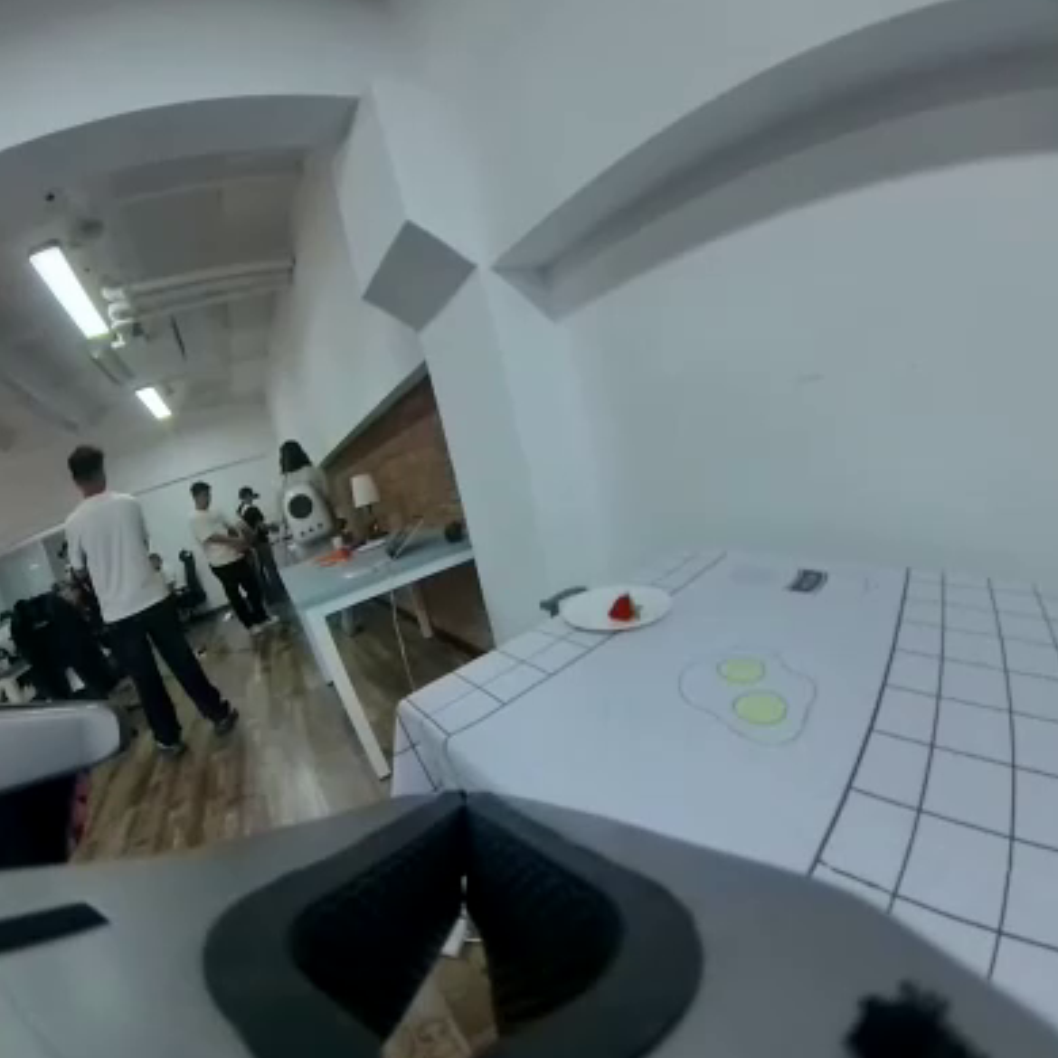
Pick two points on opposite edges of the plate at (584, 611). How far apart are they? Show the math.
Actual span ~ 15.5 cm
Opposite edges: (560, 607), (668, 607)
Span in the image = 668 - 560 = 108 px
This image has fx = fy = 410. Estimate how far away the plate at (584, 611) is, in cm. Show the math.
Distance from the camera = focal length * actual span / span in the image = 410 * 15.5 / 108 = 58.8 cm
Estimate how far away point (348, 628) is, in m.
3.28
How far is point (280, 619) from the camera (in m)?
4.15
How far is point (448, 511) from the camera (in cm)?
194.2
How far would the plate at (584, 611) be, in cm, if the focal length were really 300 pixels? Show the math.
Distance from the camera = focal length * actual span / span in the image = 300 * 15.5 / 108 = 43.1 cm
